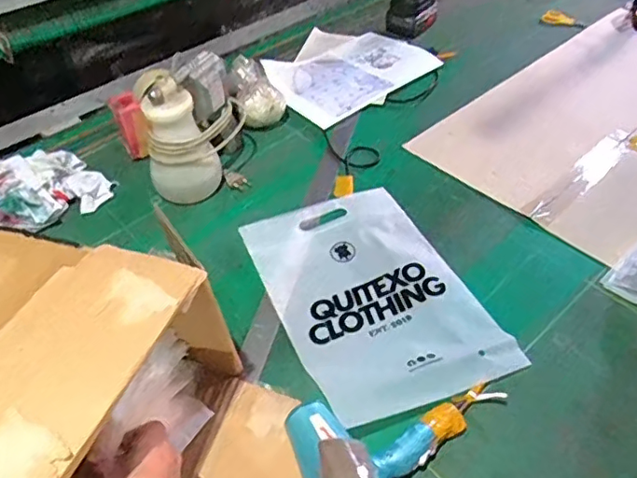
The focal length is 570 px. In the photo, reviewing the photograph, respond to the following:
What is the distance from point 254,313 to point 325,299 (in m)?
0.098

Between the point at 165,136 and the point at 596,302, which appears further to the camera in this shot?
the point at 165,136

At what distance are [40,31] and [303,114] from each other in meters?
1.035

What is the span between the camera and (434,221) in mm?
902

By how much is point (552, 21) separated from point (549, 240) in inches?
28.64

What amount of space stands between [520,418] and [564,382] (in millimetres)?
75

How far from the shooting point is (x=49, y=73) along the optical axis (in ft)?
6.261

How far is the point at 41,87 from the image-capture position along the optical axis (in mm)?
1893

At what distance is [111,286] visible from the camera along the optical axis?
0.480m

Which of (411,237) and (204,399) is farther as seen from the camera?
(411,237)

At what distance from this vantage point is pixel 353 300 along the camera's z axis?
0.760m

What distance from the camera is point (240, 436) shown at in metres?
0.626

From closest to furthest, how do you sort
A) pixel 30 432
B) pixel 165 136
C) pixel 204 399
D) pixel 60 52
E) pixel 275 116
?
pixel 30 432 → pixel 204 399 → pixel 165 136 → pixel 275 116 → pixel 60 52

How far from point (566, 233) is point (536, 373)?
465 mm

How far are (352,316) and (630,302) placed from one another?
359 mm

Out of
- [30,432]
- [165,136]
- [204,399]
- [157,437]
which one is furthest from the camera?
[165,136]

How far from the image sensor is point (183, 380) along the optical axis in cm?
64.3

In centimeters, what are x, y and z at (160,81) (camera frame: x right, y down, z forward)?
(-22.2, -22.2, 79.7)

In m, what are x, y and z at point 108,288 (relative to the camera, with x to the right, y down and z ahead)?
(-0.177, 0.042, 0.478)

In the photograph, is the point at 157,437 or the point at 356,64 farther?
the point at 356,64

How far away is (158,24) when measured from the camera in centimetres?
204.8

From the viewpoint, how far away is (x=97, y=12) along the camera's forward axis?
170.6 cm

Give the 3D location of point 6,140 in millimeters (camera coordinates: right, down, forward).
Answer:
(-584, -184, 1056)
